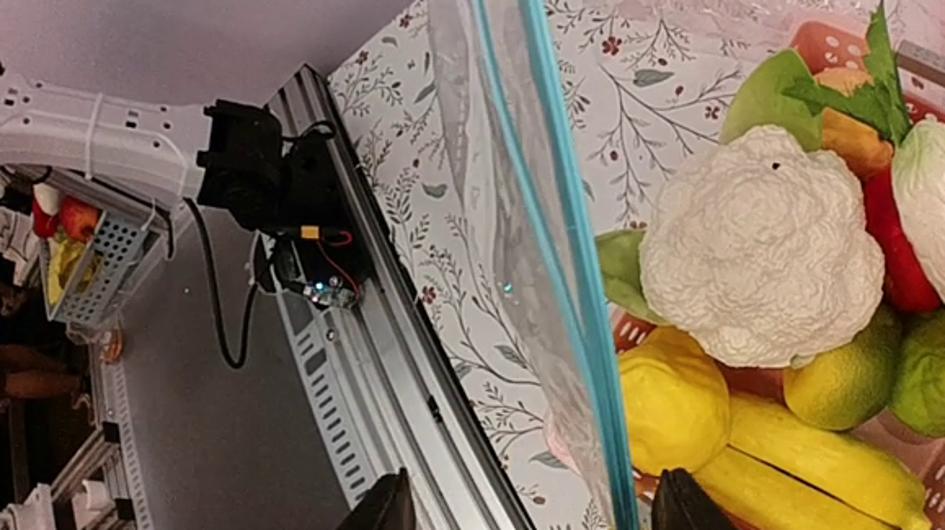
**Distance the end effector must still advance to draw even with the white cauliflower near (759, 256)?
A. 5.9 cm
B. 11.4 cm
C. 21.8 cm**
B

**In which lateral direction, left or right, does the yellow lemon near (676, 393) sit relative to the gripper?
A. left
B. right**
B

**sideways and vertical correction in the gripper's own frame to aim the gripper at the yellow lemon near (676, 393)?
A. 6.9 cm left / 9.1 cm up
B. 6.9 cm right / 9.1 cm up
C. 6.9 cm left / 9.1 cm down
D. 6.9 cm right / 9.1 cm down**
D

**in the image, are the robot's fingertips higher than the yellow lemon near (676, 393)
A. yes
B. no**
B

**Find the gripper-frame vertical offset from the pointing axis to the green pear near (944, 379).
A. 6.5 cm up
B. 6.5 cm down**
B

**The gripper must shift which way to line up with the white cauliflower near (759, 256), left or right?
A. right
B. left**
A

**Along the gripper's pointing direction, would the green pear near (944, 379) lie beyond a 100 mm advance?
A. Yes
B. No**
B

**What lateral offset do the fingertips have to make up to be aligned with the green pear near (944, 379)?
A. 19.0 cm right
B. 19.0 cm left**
A

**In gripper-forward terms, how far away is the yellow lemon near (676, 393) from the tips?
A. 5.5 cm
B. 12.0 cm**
B

